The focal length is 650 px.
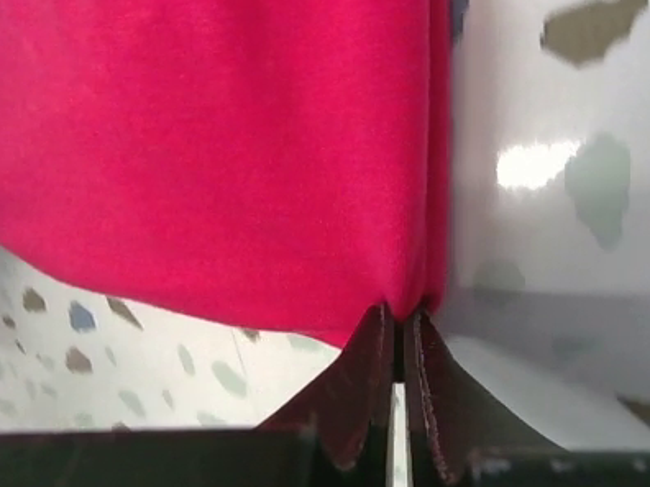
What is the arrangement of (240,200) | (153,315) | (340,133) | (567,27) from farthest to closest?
(153,315)
(240,200)
(340,133)
(567,27)

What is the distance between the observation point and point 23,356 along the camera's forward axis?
1.010ft

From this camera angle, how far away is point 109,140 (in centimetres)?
18.1

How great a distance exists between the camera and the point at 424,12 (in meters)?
0.120

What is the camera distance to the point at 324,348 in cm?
18.2

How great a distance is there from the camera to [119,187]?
186 mm

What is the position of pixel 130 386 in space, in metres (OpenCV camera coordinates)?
(-0.074, 0.055, 0.258)

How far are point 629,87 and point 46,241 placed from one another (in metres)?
0.179

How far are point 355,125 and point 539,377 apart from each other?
0.070 m

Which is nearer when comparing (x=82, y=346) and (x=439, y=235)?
(x=439, y=235)

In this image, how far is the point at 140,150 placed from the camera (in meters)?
0.176

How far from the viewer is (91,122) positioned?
181mm

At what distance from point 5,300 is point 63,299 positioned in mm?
49

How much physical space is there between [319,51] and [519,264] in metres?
0.062

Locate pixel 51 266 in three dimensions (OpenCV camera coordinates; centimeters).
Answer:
(-8.8, 0.7, 22.1)

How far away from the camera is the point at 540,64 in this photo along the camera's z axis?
11.6 cm

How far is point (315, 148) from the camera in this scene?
146 mm

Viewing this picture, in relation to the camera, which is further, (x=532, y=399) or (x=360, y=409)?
(x=532, y=399)

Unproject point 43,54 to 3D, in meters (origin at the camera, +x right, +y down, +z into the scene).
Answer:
(-0.076, -0.051, 0.186)

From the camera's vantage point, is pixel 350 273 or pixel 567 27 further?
pixel 350 273

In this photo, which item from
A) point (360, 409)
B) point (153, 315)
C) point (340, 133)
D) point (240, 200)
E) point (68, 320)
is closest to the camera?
point (360, 409)

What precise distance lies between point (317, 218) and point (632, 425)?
0.276ft

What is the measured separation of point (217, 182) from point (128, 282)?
0.053 metres
